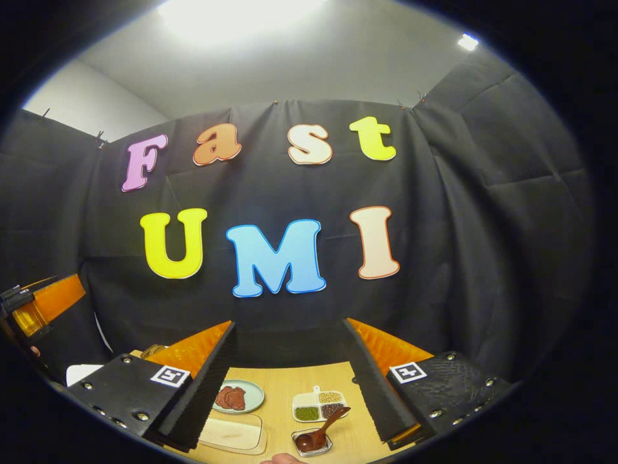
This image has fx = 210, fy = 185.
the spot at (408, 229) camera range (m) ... 0.80
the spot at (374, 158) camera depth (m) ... 0.85
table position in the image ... (284, 386)
